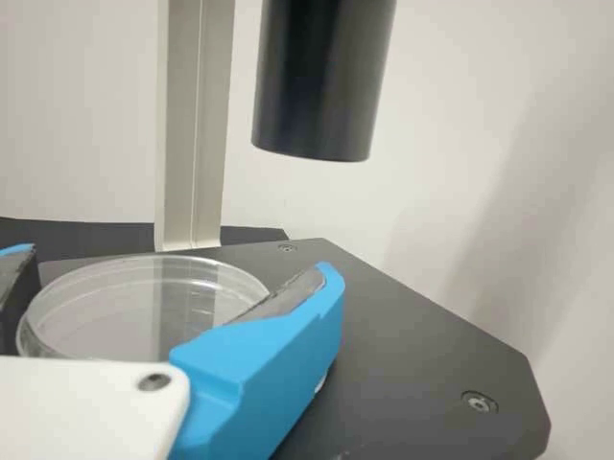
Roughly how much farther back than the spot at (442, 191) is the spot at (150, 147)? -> 32.0cm.
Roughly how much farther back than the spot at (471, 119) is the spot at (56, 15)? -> 24.0cm.
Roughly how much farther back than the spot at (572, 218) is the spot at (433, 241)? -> 9.6cm.
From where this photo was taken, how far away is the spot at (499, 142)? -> 38.4cm.
